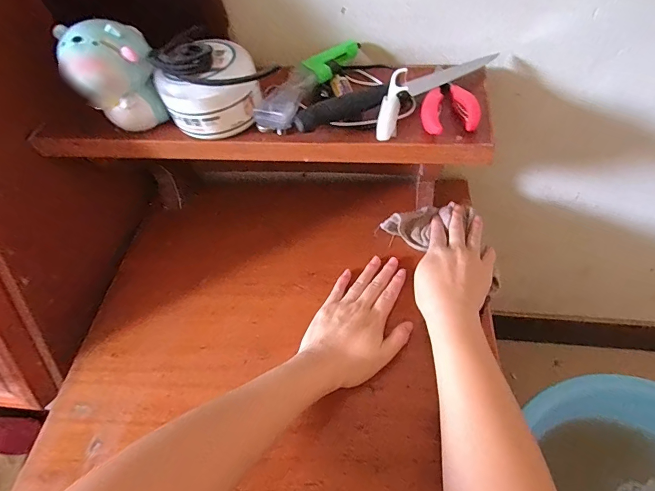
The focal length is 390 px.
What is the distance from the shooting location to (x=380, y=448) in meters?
0.38

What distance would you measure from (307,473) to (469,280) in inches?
9.83

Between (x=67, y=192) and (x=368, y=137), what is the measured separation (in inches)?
13.92

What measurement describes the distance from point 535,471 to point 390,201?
40.2 centimetres

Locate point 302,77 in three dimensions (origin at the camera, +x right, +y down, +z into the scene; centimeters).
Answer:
(-2.4, -17.2, 40.5)

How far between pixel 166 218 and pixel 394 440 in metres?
0.43

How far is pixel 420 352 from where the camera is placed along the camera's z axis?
418mm

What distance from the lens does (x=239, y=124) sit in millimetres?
398

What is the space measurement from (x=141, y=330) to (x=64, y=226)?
147 millimetres

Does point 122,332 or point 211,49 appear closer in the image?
point 211,49

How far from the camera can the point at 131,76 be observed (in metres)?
0.38

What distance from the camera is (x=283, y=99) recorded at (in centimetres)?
39.2

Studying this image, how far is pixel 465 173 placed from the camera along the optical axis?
0.56 meters

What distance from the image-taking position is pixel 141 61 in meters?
0.37

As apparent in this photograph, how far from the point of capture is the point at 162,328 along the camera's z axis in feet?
1.59

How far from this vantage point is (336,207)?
2.080 ft

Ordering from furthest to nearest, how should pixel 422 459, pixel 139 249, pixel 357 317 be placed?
1. pixel 139 249
2. pixel 357 317
3. pixel 422 459

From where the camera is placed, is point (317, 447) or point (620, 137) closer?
point (317, 447)

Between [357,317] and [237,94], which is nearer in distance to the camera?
[237,94]

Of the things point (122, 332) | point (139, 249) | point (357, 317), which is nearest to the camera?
point (357, 317)

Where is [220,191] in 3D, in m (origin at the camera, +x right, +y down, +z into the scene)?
(-0.164, -0.084, 0.632)

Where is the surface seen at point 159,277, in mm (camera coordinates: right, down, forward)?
(-235, 46, 583)

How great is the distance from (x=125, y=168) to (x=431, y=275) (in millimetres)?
417
